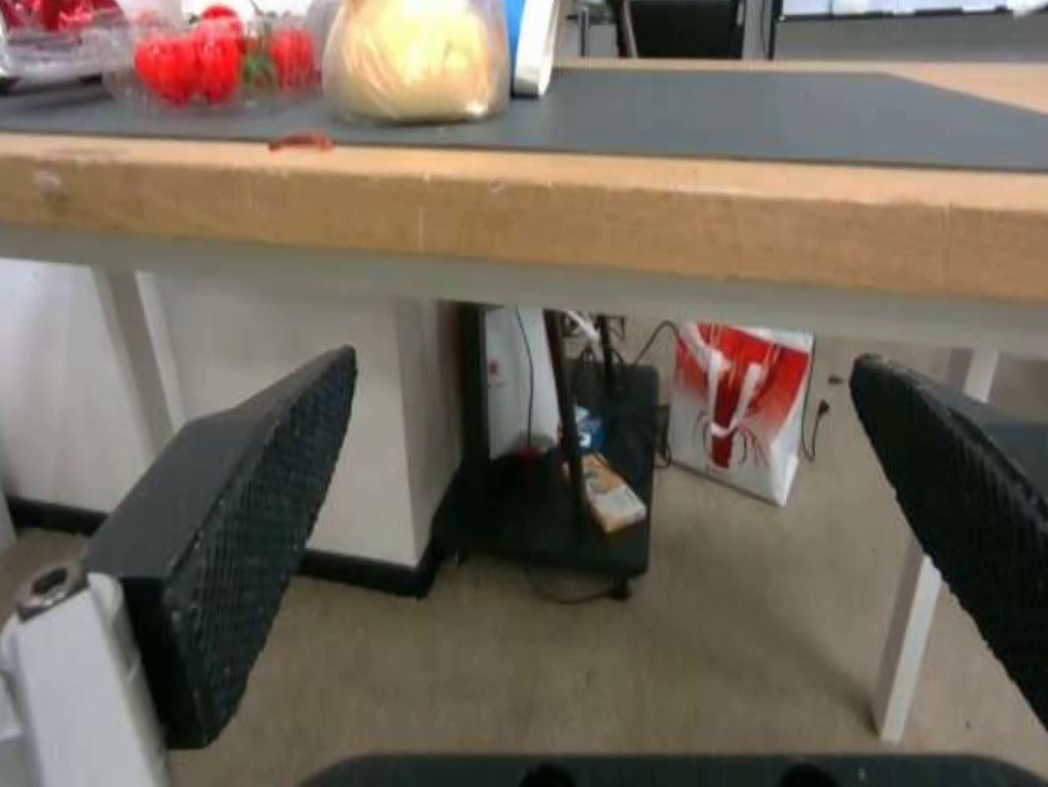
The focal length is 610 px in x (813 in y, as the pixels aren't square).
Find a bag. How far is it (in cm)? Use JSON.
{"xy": [741, 384], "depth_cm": 128.3}
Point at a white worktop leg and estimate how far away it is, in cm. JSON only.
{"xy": [919, 589], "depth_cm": 75.2}
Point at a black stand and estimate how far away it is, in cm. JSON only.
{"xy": [517, 504], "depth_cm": 119.7}
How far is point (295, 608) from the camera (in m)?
1.096
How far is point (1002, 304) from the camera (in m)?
0.166
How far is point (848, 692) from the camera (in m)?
0.948
